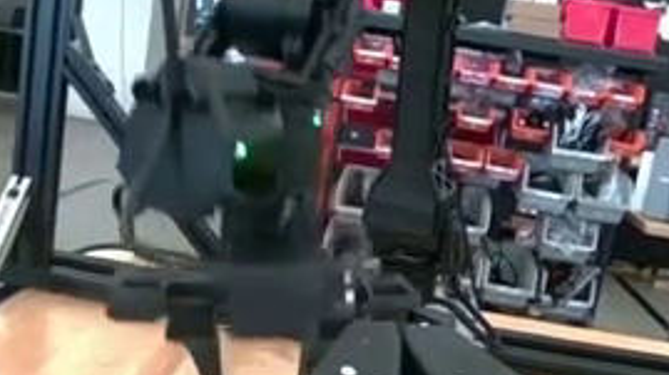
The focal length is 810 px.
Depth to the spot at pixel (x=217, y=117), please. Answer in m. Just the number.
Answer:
0.375
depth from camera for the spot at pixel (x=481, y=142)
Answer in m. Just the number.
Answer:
2.424
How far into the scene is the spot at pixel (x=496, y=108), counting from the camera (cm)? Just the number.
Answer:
240.7
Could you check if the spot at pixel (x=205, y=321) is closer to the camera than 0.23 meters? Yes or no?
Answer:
no
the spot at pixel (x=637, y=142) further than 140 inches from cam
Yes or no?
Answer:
no
